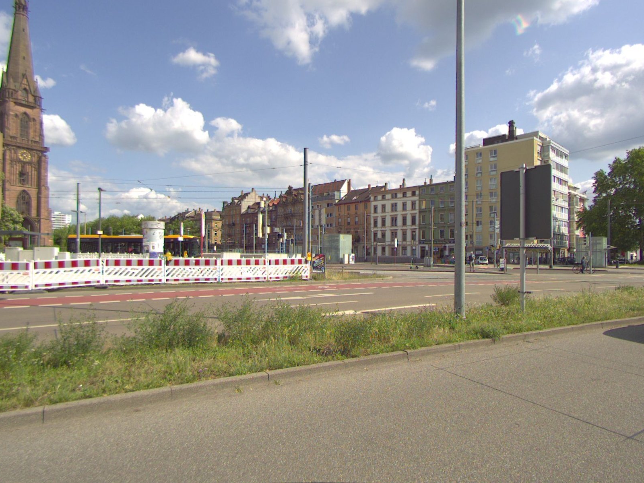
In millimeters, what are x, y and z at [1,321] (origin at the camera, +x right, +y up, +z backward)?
(-6370, -1527, -7837)

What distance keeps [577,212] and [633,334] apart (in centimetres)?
7758

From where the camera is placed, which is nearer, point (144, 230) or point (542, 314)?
point (542, 314)

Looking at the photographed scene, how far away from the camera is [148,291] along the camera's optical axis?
42.1 feet

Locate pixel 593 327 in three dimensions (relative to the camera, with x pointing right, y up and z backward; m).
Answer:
(5.13, -1.56, -7.51)

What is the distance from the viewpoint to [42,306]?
31.9ft

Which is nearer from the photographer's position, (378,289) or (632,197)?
(378,289)

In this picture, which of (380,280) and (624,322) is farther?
(380,280)

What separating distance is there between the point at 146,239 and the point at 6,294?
29.2ft

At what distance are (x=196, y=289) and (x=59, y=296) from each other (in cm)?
395

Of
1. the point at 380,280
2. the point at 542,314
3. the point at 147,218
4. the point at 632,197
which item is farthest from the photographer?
the point at 632,197

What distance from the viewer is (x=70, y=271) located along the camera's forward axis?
68.2ft

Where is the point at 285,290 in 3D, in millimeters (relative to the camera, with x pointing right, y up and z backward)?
(-1265, -1649, -13921)

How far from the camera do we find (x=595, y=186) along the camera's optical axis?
74.0 metres

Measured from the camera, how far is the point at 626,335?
6937mm

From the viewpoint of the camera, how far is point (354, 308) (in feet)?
33.4

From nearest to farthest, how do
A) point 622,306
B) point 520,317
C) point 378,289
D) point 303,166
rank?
point 520,317 < point 622,306 < point 378,289 < point 303,166

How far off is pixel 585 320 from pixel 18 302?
519 inches

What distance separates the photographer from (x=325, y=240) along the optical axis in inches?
2307

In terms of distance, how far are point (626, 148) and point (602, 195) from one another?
9130mm

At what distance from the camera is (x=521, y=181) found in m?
9.07

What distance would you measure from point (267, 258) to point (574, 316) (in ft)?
40.6

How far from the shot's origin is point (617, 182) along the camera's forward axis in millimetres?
75742
